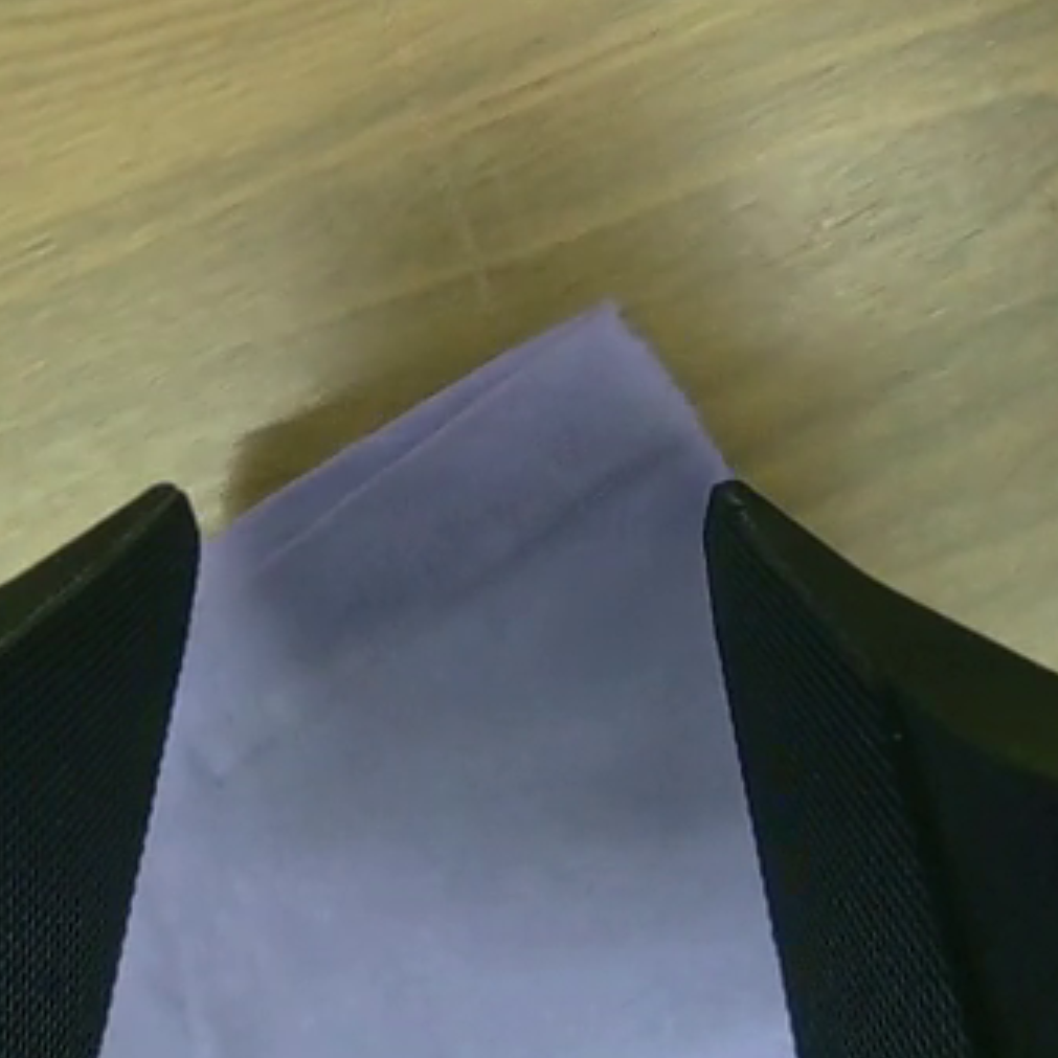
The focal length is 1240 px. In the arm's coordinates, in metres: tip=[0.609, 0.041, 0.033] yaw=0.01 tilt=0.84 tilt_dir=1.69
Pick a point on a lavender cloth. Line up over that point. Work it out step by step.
Lavender cloth: at (453, 858)
Spot straight below the gripper: (454, 498)
Offset right in the picture: about 0.000 m
Offset up in the picture: about -0.049 m
Picture right, in the arm's axes = (cos(yaw), sin(yaw)) = (cos(0.01), sin(0.01)) = (1.000, 0.010)
Picture up, in the arm's axes = (-sin(yaw), cos(yaw)) = (-0.010, 1.000)
Move = offset right * picture right + offset up * picture up = 0.000 * (1.000, 0.010) + (-0.049) * (-0.010, 1.000) = (0.000, -0.049) m
Target = tip + move = (0.609, 0.041) + (0.000, -0.049) = (0.609, -0.008) m
Distance to move = sqrt(0.000^2 + (-0.049)^2) = 0.049 m
Already lined up (within 0.02 m)? 0.049 >= 0.02, so no
